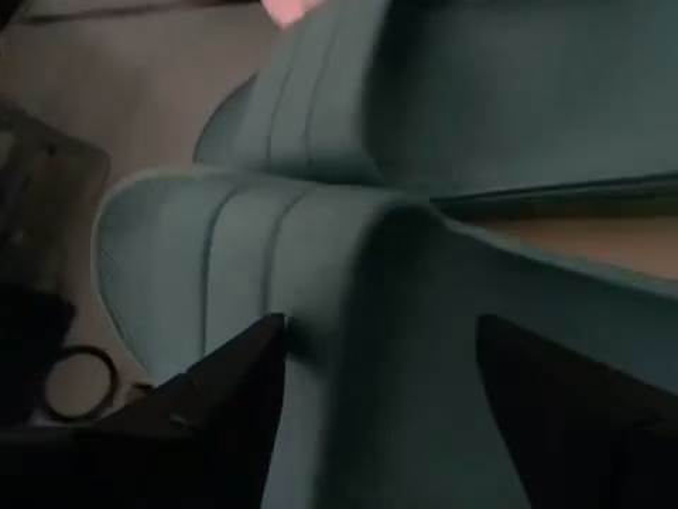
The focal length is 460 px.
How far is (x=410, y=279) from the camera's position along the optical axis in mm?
120

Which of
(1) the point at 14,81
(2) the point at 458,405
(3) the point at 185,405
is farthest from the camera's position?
(1) the point at 14,81

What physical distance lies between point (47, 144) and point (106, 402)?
4.292 feet

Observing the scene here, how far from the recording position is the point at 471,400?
122 mm

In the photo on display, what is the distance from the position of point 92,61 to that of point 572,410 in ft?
10.843

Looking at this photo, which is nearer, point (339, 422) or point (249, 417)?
point (249, 417)

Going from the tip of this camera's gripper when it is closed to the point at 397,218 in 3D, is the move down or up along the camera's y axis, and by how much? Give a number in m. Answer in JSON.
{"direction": "up", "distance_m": 0.029}

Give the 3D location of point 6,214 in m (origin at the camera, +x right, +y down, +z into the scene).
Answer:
(-1.689, -0.204, 2.312)

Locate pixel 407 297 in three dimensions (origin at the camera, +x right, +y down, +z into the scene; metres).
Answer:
(0.018, 0.011, 0.119)

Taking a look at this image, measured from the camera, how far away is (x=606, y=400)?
64 mm

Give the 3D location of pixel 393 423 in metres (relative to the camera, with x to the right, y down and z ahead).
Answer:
(0.014, 0.044, 0.118)

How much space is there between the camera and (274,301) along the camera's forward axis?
12.0 cm

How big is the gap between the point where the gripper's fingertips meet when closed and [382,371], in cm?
1.2

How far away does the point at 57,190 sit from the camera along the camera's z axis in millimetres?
2431

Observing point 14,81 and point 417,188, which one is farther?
point 14,81

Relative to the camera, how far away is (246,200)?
0.136 meters

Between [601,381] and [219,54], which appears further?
[219,54]

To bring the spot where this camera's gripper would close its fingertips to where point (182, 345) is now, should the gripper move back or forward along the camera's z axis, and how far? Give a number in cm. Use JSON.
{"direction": "forward", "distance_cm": 4.1}

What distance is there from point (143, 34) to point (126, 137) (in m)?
0.684

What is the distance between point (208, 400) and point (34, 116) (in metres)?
3.559

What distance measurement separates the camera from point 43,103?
9.579 feet

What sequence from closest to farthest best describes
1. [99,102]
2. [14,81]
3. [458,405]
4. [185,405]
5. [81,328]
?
[185,405], [458,405], [81,328], [99,102], [14,81]

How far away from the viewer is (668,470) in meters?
0.052

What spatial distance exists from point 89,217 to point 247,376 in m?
2.458

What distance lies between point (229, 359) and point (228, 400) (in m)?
0.014

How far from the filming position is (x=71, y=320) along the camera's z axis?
6.745ft

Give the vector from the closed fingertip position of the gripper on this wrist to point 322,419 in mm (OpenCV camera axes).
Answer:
(-15, 20, 0)
